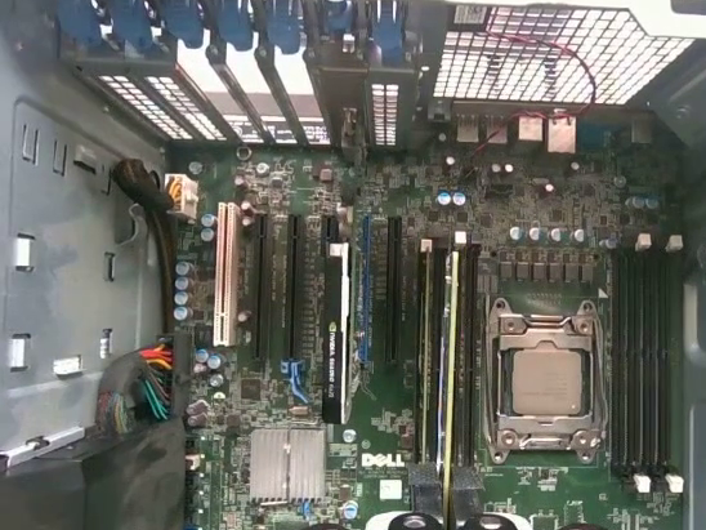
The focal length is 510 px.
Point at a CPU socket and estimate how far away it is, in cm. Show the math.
Location: (545, 402)
Opposite edges: (545, 316), (545, 449)
Span in the image = 449 − 316 = 133 px
True span ≈ 8.2 cm
Distance = focal length × true span ÷ span in the image = 510 × 8.2 ÷ 133 = 31.4 cm
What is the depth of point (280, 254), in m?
0.319
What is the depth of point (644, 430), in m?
0.321
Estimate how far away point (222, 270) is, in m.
0.302
